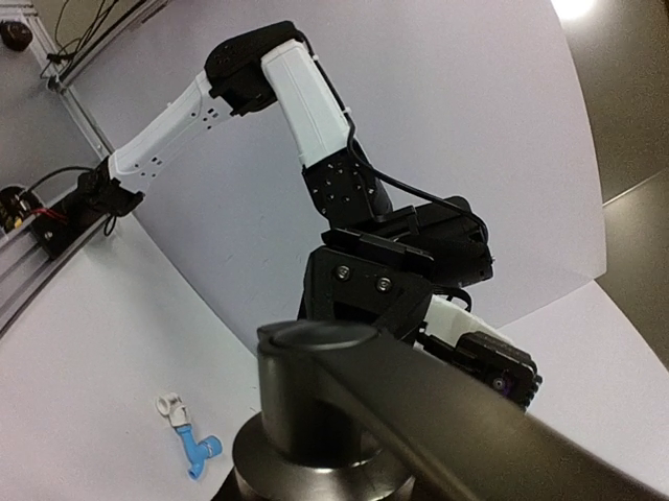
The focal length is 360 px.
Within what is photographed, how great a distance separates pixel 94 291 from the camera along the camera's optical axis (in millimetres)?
512

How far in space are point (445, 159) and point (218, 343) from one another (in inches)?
24.76

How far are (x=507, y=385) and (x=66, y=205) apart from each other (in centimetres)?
62.3

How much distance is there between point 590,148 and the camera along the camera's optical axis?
0.641m

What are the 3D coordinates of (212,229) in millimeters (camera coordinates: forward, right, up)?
(736, -241, 48)

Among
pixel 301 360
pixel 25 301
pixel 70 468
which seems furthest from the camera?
pixel 25 301

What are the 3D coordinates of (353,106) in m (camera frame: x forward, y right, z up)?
(0.623, 0.050, 0.265)

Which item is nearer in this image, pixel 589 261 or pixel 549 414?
pixel 549 414

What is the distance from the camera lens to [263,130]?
640mm

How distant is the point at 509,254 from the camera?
2.561 feet

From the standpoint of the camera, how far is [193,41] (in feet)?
1.813

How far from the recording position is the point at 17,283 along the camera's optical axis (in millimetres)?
364

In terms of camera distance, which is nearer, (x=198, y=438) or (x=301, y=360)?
(x=301, y=360)

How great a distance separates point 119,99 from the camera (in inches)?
23.60

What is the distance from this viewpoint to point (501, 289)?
32.89 inches

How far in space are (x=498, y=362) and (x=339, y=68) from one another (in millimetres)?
572

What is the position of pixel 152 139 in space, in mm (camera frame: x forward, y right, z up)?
(429, -234, 151)

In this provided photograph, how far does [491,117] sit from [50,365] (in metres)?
0.853

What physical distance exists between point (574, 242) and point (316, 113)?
2.555 feet

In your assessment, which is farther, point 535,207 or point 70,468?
point 535,207

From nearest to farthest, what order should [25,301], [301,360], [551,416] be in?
[301,360] → [25,301] → [551,416]

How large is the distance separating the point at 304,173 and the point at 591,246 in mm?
848

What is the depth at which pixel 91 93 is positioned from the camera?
1.927 ft
